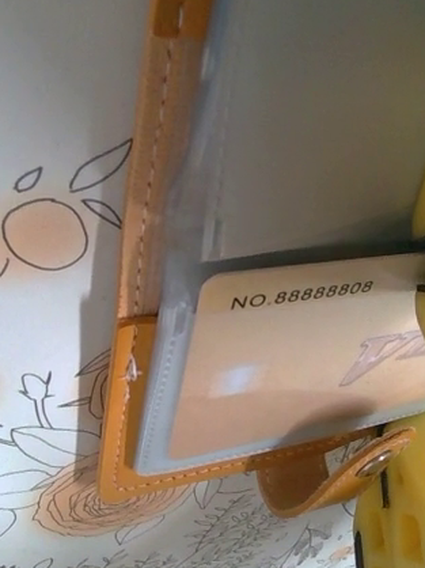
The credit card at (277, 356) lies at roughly 10 cm from the camera.
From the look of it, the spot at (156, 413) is 10 cm from the camera.
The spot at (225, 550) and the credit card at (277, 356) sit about 11 cm from each other.
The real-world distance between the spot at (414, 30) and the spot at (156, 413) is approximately 8 cm.
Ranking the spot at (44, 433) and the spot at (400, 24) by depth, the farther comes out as the spot at (44, 433).
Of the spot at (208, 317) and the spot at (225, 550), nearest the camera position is the spot at (208, 317).
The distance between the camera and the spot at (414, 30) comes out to 7 cm.
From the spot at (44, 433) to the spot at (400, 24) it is 9 cm.
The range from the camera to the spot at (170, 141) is 7 cm.
